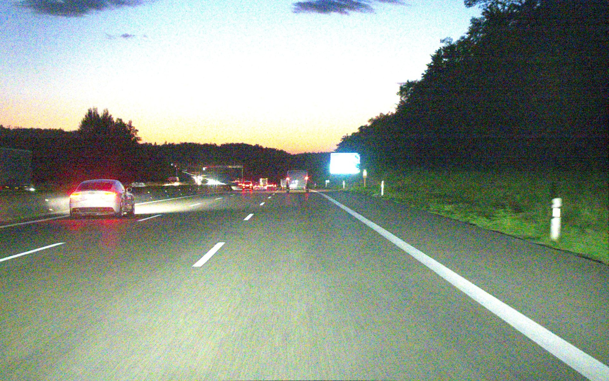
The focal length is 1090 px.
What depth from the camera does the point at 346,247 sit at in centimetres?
2225

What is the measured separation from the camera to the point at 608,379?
8.25 metres

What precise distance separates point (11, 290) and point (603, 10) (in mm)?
66241

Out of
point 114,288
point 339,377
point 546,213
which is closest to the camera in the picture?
point 339,377

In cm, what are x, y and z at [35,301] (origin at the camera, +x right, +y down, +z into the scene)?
(-316, 135, 1289)

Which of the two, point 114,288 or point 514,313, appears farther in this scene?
point 114,288

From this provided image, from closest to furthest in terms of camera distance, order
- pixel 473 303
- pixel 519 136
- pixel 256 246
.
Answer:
pixel 473 303 → pixel 256 246 → pixel 519 136

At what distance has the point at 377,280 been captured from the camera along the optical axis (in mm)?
15559

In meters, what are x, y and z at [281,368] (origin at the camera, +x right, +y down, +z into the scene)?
(-0.16, 1.42, 8.56)

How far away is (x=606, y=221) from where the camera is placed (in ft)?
89.6

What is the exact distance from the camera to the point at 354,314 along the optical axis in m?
11.9

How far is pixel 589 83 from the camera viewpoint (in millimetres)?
50968

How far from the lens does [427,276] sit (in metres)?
16.2

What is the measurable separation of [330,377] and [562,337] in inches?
125

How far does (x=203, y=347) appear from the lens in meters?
9.50

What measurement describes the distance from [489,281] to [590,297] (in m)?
2.21

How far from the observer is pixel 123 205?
36893mm

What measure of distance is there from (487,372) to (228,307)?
4.42 metres

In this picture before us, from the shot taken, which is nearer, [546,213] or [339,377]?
[339,377]

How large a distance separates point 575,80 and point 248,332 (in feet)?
142

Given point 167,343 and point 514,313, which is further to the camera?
point 514,313

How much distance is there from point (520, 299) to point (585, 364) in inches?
178

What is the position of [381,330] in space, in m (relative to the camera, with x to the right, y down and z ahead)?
(0.78, 1.40, 10.62)
